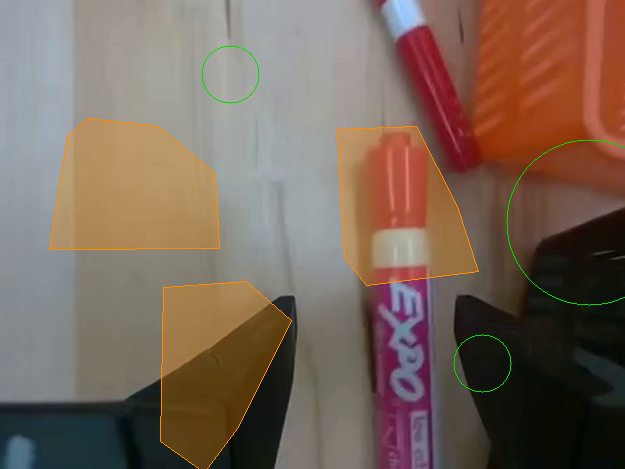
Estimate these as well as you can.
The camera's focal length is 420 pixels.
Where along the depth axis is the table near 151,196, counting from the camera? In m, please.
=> 0.114
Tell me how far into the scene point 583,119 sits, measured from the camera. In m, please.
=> 0.085
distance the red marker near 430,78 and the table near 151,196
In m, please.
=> 0.089
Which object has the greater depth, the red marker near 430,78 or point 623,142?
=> red marker near 430,78
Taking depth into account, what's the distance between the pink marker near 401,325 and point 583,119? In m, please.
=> 0.066
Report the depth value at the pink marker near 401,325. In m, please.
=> 0.115
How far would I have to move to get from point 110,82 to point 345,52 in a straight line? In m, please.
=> 0.068
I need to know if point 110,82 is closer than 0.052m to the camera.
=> Nope.
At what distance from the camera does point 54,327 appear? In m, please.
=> 0.106
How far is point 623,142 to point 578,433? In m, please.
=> 0.061
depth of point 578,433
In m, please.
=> 0.058
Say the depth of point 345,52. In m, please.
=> 0.132
